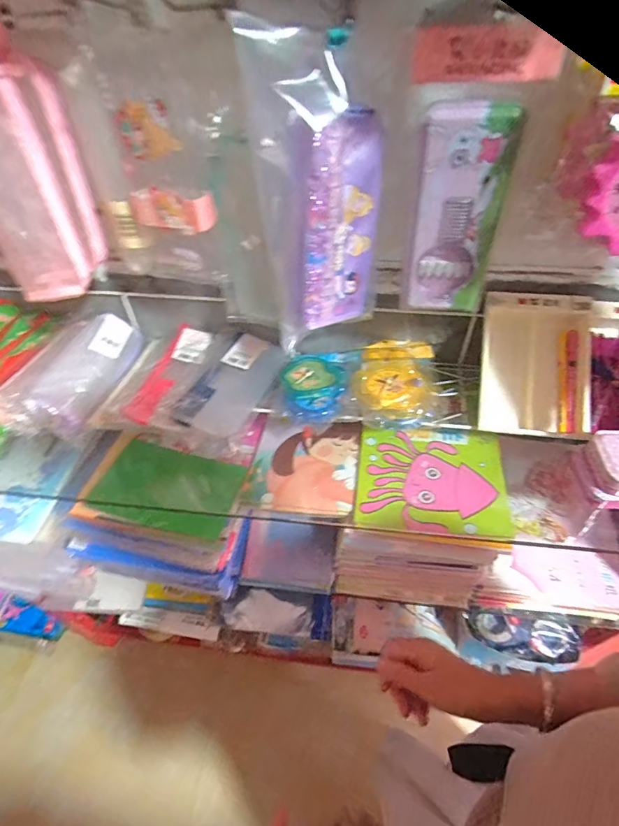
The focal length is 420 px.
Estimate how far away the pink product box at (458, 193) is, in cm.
44.4
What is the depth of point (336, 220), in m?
0.448
